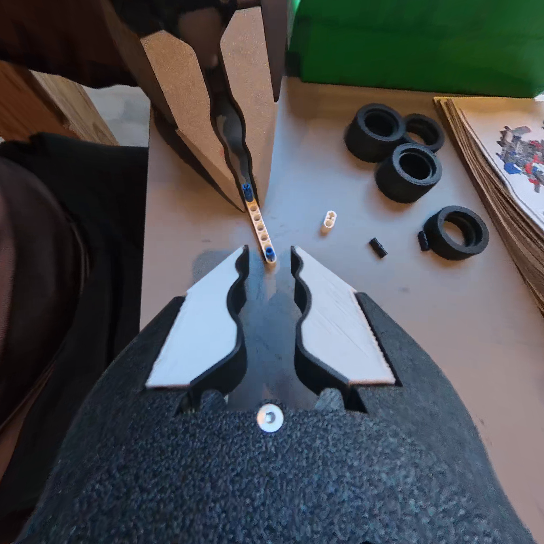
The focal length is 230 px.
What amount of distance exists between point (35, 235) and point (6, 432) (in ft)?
0.51

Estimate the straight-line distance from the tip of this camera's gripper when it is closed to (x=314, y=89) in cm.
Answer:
18.4

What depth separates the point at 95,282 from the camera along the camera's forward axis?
22.8 centimetres

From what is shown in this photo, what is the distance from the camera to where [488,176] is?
197mm

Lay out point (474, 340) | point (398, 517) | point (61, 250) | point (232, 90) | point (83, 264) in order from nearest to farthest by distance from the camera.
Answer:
point (398, 517)
point (232, 90)
point (474, 340)
point (61, 250)
point (83, 264)

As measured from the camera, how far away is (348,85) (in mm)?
231

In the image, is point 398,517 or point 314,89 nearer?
point 398,517

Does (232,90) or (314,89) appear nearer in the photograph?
(232,90)

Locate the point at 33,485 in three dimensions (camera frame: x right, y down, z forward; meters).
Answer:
(-0.190, 0.170, 0.182)

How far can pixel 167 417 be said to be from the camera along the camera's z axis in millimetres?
55

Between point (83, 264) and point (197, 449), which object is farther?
point (83, 264)

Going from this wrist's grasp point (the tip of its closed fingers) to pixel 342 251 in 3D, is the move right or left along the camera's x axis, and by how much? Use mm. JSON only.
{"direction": "right", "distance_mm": 54}

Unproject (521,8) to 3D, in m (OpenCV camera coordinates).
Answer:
(0.191, -0.202, 0.175)

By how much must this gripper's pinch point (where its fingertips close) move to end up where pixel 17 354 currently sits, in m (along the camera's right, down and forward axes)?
(-0.187, 0.074, 0.015)

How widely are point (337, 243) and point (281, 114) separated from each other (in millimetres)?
134

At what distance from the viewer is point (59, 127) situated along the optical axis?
0.61 meters

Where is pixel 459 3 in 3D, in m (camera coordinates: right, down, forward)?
(0.140, -0.201, 0.170)

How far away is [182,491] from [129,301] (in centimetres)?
23.6

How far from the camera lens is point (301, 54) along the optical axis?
20.5cm

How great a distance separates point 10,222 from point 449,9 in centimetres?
37.0

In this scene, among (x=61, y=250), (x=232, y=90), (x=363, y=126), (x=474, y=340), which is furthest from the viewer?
(x=61, y=250)

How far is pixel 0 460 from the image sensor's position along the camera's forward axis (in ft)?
0.57

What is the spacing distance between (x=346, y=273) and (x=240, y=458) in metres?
0.14

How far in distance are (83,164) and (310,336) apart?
358 millimetres

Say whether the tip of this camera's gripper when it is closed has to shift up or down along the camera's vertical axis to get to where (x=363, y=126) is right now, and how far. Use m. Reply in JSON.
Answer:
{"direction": "up", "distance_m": 0.103}

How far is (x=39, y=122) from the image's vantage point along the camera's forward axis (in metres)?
0.58

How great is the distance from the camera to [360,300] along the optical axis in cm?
9.2
